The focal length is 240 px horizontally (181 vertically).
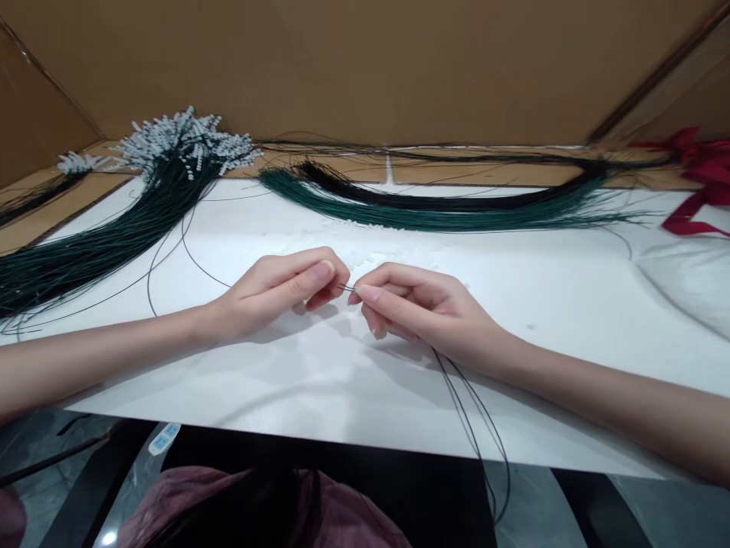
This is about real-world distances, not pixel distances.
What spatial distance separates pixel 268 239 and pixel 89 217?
0.258 m

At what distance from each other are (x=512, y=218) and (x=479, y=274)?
0.131 metres

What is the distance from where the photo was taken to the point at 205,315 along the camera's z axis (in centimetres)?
15.0

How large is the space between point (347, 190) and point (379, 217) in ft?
0.286

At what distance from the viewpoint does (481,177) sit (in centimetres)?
40.6

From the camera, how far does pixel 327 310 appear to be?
217 mm

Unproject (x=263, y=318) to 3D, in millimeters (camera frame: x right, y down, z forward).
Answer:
(-65, 38, 143)

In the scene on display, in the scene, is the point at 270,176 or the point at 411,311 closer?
the point at 411,311

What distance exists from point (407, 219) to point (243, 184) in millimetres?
264

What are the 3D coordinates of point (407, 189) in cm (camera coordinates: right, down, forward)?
(5.7, -16.3, 37.0)

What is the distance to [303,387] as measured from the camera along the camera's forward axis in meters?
0.169

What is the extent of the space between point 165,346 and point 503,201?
429 millimetres

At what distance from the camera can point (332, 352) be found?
192mm

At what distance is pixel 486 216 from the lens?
0.332m

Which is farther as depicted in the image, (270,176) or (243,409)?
(270,176)

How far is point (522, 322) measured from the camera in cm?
23.4

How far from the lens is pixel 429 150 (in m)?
0.465

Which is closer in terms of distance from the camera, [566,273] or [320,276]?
[320,276]

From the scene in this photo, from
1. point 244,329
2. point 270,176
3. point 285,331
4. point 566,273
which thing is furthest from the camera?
point 270,176

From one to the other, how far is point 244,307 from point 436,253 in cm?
21.7

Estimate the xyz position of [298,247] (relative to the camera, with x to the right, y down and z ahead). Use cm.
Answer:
(-7.8, -4.1, 26.9)

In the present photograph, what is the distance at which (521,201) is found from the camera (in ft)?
1.193

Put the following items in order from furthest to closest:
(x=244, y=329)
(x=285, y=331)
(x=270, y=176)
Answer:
(x=270, y=176) > (x=285, y=331) > (x=244, y=329)
